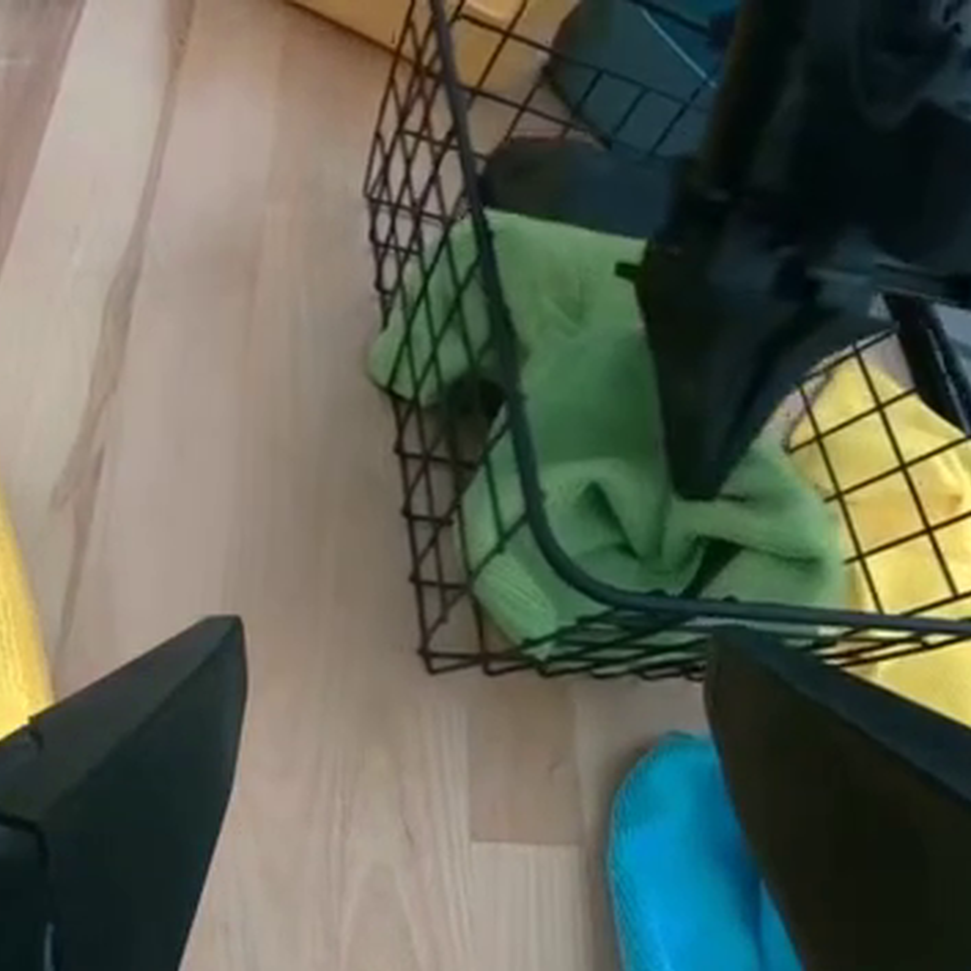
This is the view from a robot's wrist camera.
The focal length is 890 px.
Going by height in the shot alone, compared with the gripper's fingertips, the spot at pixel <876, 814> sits lower.
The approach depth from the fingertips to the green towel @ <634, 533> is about 18.7 centimetres.
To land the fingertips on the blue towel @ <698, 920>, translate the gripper 9.0 centimetres to the right, 18.5 centimetres down and 13.5 centimetres forward.
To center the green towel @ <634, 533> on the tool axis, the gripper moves 7.0 centimetres to the right and 6.4 centimetres down.
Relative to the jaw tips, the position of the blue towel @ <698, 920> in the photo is lower.
